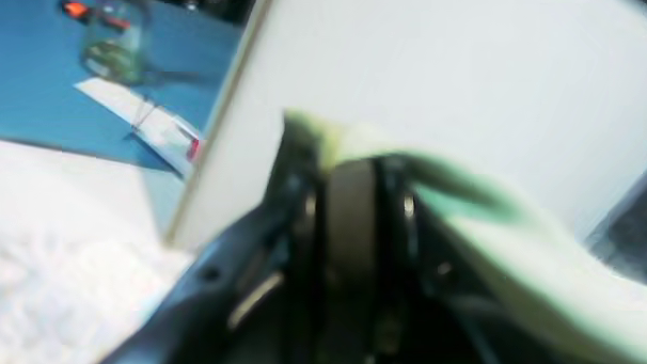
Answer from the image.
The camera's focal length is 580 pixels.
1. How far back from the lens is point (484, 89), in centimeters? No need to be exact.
Approx. 70 cm
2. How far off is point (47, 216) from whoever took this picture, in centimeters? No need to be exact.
Approx. 64 cm
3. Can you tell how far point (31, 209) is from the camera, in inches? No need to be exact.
Approx. 25 in
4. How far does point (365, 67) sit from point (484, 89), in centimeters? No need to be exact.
Approx. 17 cm
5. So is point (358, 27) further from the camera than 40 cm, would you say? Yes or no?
Yes
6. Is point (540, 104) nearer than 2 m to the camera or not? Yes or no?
Yes
